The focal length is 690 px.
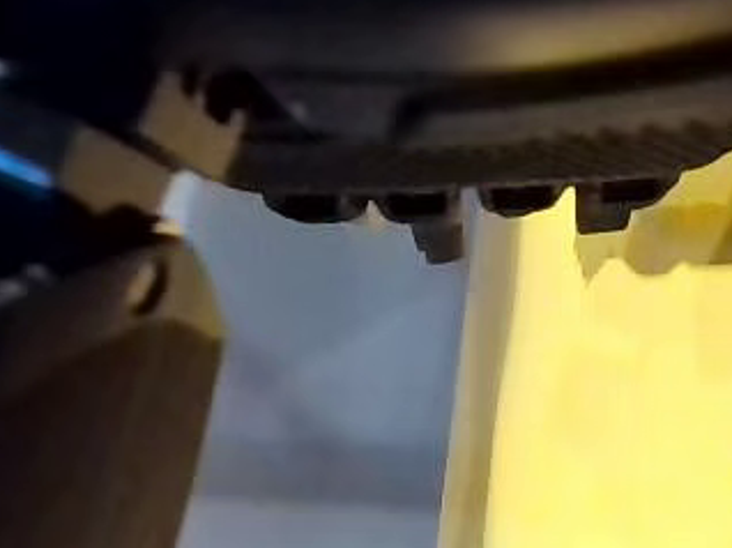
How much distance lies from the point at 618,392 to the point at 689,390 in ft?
0.052

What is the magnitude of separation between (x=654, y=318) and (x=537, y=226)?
0.217 ft

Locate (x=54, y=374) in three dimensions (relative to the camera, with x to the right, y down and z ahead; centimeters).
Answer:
(-2.0, 0.7, 4.6)

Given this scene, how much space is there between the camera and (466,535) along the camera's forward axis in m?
0.155

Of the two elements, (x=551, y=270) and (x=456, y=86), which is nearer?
(x=456, y=86)

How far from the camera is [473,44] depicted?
0.166 feet

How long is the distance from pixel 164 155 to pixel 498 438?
10.8cm

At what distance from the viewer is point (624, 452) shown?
0.387 feet

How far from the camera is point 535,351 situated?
0.132 m

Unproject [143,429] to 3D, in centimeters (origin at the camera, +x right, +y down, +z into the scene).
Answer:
(-1.7, 1.2, 5.5)

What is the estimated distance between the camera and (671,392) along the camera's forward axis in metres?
0.105

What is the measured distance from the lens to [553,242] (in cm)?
13.2

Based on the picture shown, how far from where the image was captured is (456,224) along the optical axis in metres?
0.098

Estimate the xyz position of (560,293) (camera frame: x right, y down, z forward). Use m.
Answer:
(0.036, 0.004, 0.126)

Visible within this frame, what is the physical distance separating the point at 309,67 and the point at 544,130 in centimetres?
2.0

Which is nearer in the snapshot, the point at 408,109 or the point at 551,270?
the point at 408,109

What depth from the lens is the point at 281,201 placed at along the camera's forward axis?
8.6 centimetres

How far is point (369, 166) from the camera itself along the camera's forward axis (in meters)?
0.066

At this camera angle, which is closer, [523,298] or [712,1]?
[712,1]

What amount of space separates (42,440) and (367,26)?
0.116 feet
